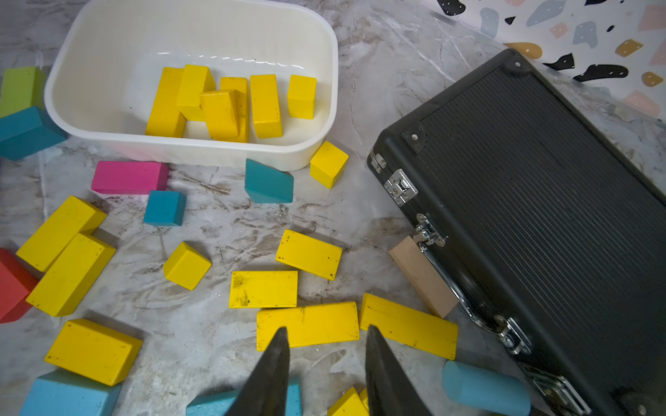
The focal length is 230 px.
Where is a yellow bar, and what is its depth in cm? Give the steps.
Location: (406, 325)
Opposite edges: (361, 310), (456, 342)
Size in the image = √((456 − 361)² + (342 − 310)²) = 100 px
Physical size ≈ 9.3 cm
Depth = focal length × physical size / size in the image = 230 × 9.3 / 100 = 21.4 cm
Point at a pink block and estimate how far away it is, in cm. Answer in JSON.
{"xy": [121, 178], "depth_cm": 23.0}
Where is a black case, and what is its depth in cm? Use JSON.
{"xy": [535, 214], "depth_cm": 20.7}
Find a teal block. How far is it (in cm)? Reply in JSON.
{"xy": [269, 184], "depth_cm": 23.3}
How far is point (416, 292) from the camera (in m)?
0.240
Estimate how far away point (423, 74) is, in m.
0.320
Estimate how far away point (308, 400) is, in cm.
20.6
